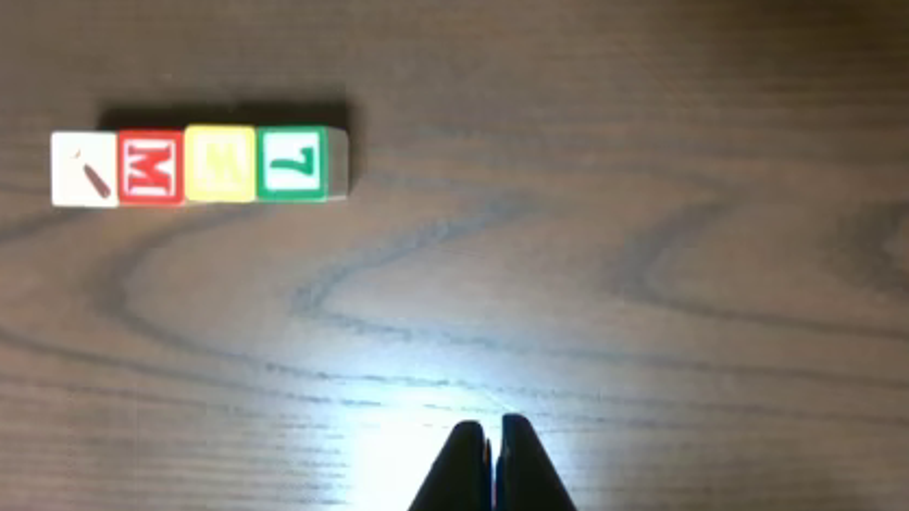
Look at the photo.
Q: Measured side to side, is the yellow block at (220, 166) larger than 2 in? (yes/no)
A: No
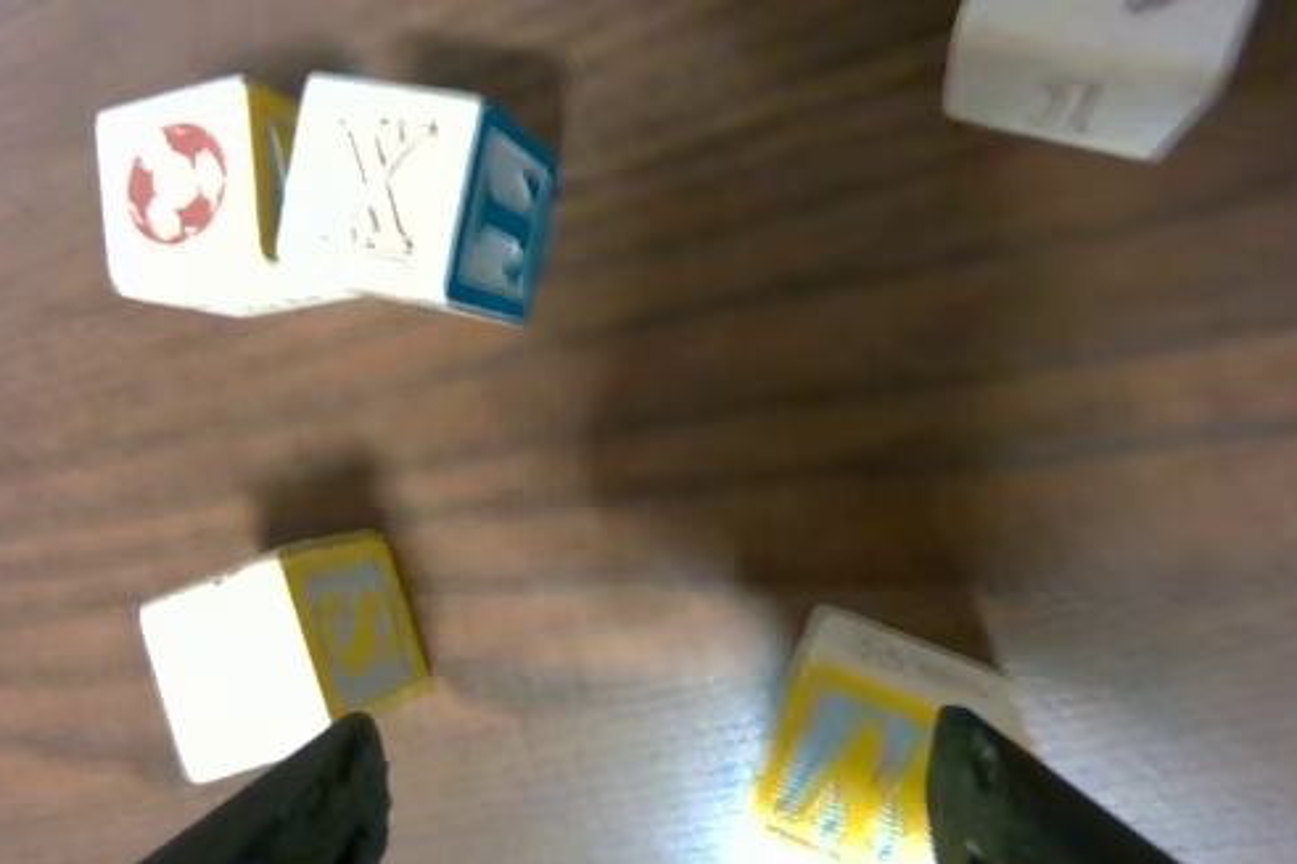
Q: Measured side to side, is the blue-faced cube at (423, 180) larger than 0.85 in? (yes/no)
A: Yes
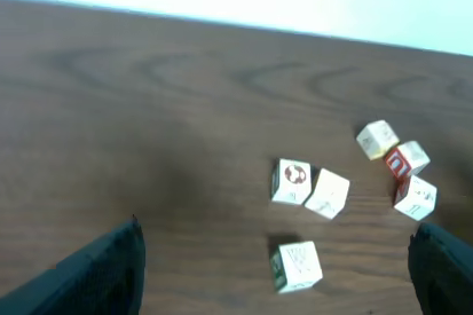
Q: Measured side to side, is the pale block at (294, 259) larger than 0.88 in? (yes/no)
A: Yes
